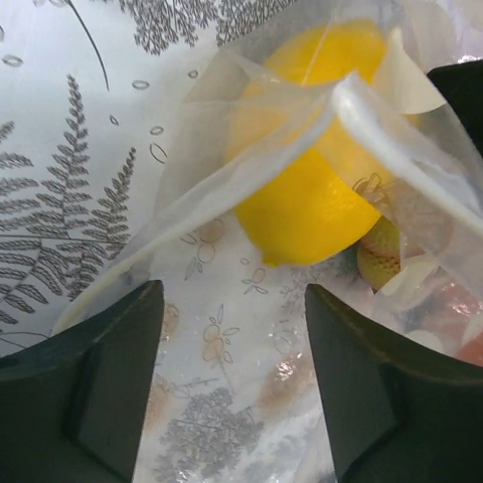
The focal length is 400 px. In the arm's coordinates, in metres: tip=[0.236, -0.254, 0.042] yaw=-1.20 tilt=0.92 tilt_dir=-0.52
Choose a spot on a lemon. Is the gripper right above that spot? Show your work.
Lemon: pixel (306, 215)
Where the gripper would land: (191, 273)
Error right in the image ≈ 0.014 m
Error up in the image ≈ 0.031 m
Image right, in the arm's axes = (cos(yaw), sin(yaw)) = (cos(-1.20), sin(-1.20)) = (0.362, -0.932)
Image up, in the arm's axes = (-sin(yaw), cos(yaw)) = (0.932, 0.362)
Move = error right · image right + error up · image up = 0.014 · (0.362, -0.932) + 0.031 · (0.932, 0.362) = (0.034, -0.002) m
New position = tip + move = (0.236, -0.254) + (0.034, -0.002) = (0.270, -0.256) m
Distance to move = √(0.034² + (-0.002)²) = 0.034 m
Lined up (within 0.02 m)? 0.034 ≥ 0.02, so no
